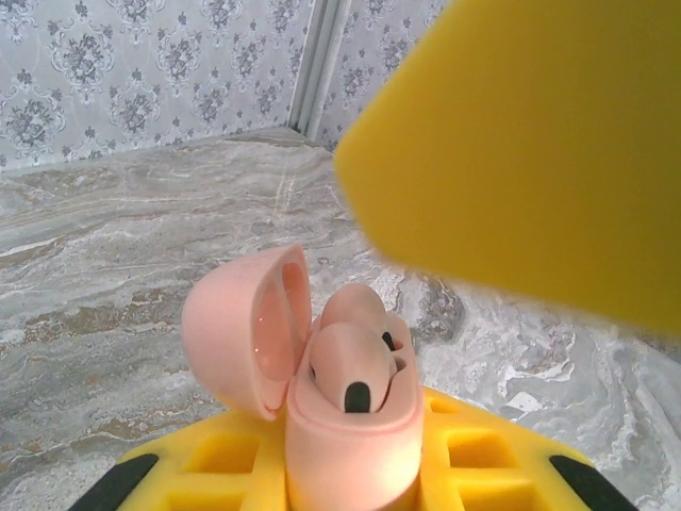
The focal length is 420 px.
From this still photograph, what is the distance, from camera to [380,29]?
2.108ft

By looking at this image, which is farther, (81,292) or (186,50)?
(186,50)

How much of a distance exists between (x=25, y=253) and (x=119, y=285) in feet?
0.26

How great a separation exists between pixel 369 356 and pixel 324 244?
41.5cm

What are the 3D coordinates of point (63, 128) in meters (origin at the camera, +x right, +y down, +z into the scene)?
(-0.302, -0.140, 0.453)

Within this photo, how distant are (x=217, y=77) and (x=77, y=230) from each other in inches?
12.47

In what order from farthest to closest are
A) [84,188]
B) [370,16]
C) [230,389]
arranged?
1. [370,16]
2. [84,188]
3. [230,389]

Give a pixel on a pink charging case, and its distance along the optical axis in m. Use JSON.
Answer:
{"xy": [346, 448], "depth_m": 0.052}

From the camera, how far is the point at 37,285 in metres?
0.32

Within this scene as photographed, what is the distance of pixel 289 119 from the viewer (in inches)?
30.04

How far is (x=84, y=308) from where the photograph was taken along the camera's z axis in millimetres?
313

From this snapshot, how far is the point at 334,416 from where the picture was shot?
55 mm

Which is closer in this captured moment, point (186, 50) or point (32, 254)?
point (32, 254)

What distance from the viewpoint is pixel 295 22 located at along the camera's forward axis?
646 mm

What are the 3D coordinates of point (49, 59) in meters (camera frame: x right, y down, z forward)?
(-0.285, -0.194, 0.407)

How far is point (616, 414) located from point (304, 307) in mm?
439

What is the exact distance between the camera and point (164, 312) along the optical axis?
0.33 meters

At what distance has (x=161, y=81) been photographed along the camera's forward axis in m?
0.52
